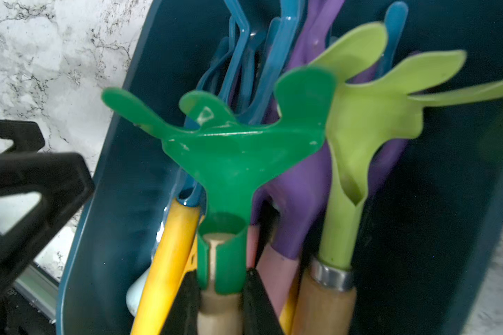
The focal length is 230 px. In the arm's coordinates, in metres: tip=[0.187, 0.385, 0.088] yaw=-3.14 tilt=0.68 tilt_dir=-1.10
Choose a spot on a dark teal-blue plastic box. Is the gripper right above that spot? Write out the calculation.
Dark teal-blue plastic box: at (459, 0)
Where the gripper would land: (220, 286)
Gap right in the image ≈ 0.094 m
Gap up in the image ≈ 0.108 m
Image right, in the arm's axes = (cos(yaw), sin(yaw)) = (cos(-3.14), sin(-3.14)) = (-1.000, -0.002)
Image up, in the arm's axes = (-sin(yaw), cos(yaw)) = (0.002, -1.000)
Move = gap right × image right + gap up × image up = 0.094 × (-1.000, -0.002) + 0.108 × (0.002, -1.000) = (-0.094, -0.108) m
Target = tip + move = (0.187, 0.385) + (-0.094, -0.108) = (0.093, 0.277) m
Length of the move = √((-0.094)² + (-0.108)²) = 0.143 m
Lined up (within 0.02 m)? 0.143 ≥ 0.02, so no
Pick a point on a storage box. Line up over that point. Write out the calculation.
Storage box: at (117, 166)
Where the gripper would land: (220, 286)
Gap right in the image ≈ -0.068 m
Gap up in the image ≈ 0.048 m
Image right, in the arm's axes = (cos(yaw), sin(yaw)) = (cos(-3.14), sin(-3.14)) = (-1.000, -0.002)
Image up, in the arm's axes = (-sin(yaw), cos(yaw)) = (0.002, -1.000)
Move = gap right × image right + gap up × image up = -0.068 × (-1.000, -0.002) + 0.048 × (0.002, -1.000) = (0.068, -0.048) m
Target = tip + move = (0.187, 0.385) + (0.068, -0.048) = (0.255, 0.337) m
Length of the move = √(0.068² + (-0.048)²) = 0.083 m
Lined up to begin with (within 0.02 m)? 0.083 ≥ 0.02, so no
